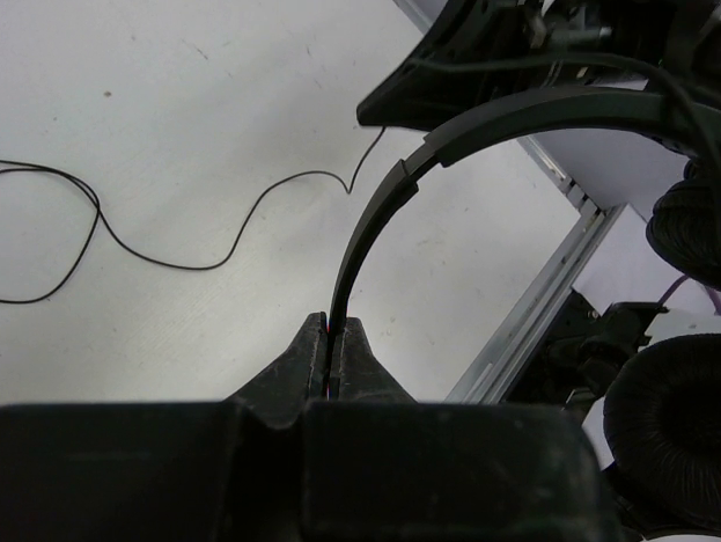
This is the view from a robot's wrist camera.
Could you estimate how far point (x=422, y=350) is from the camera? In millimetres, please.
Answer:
Its depth is about 516mm.
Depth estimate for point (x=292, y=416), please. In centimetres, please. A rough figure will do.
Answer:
7cm.
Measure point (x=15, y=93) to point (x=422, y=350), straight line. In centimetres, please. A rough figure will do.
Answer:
roughly 48cm
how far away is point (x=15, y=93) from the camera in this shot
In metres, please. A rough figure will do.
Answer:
Roughly 0.42m from the viewpoint.
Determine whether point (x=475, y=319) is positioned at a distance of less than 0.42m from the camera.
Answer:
no
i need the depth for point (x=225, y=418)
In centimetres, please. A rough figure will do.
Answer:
Point (x=225, y=418) sits about 4cm away.
